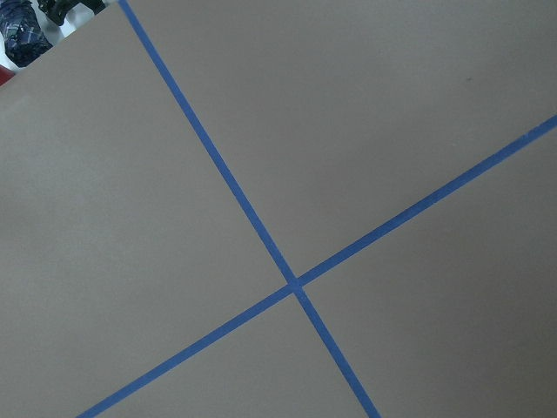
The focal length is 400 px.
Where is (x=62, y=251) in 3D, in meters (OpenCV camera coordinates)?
(-0.246, 0.045, 0.460)

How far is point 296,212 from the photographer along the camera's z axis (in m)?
0.419

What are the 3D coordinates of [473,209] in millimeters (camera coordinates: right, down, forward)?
(187, -2, 390)

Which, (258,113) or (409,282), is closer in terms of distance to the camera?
(409,282)

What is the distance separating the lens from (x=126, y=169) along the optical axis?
0.457 metres

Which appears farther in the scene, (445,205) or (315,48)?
(315,48)

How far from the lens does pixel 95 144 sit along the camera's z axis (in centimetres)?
46.7

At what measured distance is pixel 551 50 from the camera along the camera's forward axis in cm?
39.3

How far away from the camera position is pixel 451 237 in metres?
0.391

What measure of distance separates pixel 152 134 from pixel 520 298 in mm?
411

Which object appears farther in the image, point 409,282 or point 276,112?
point 276,112

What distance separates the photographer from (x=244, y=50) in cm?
44.7

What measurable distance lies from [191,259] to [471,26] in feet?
1.227

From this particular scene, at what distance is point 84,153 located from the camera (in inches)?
18.43

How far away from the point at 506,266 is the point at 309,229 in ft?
0.620

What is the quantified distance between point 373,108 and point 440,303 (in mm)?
204

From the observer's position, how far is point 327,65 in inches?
16.91

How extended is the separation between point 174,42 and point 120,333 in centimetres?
33.1

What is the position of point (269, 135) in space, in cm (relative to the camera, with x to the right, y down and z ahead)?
(-1.0, -8.1, 43.2)

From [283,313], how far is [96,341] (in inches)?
8.24

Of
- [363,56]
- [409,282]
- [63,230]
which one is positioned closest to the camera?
[409,282]

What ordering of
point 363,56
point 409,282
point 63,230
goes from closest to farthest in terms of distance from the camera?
1. point 409,282
2. point 363,56
3. point 63,230

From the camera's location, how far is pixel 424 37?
41.5cm
